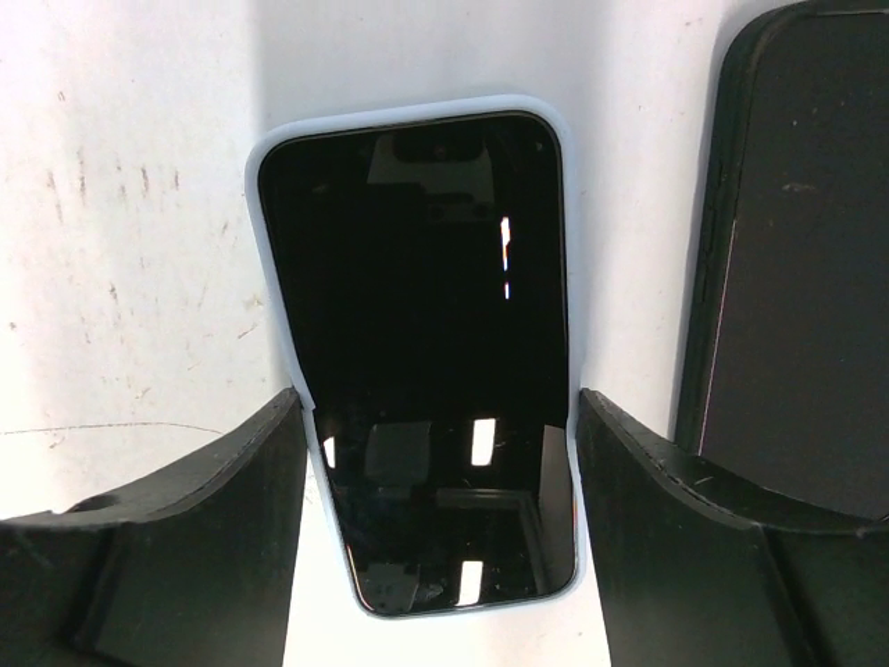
Prompt: Left or right: where is the dark-cased phone seen at (799, 278) relative to the jaws?
Response: right

Prompt: Is the dark-cased phone seen at (799, 278) still farther away than 4 centimetres along the line the tool tip is pointing?
Response: no

